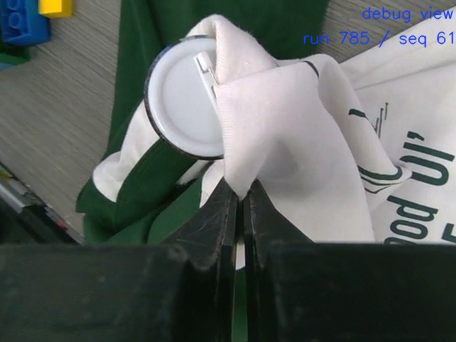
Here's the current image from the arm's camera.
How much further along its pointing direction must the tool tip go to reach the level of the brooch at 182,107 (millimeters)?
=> about 13 mm
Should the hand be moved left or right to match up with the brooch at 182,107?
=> left
